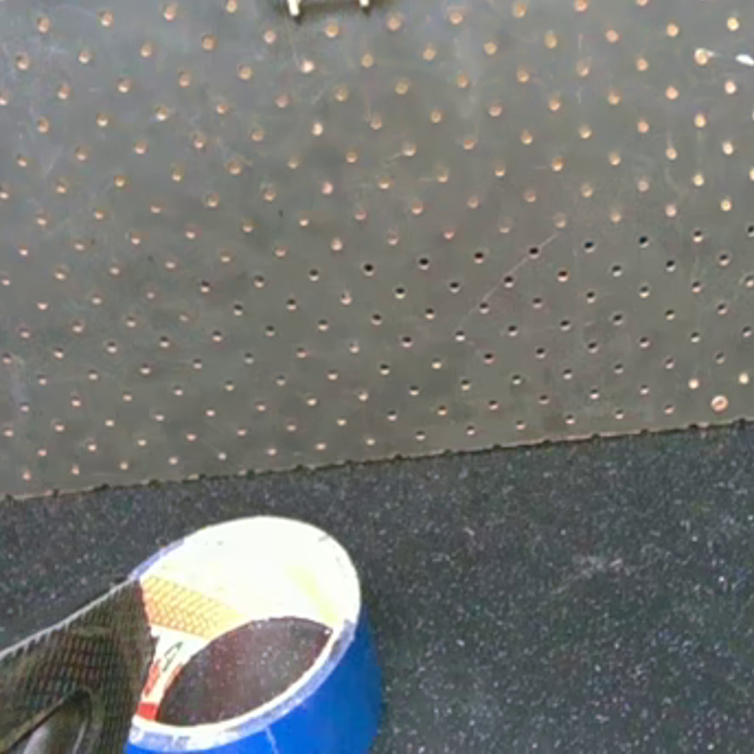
- Counting everything to the gripper's left as seen by the camera, is the blue tape roll located at x=253, y=656 one of the things counted?
- Yes
- Would the centre of the photo get closer to the blue tape roll located at x=253, y=656 if the blue tape roll located at x=253, y=656 were nudged slightly leftward?
- No
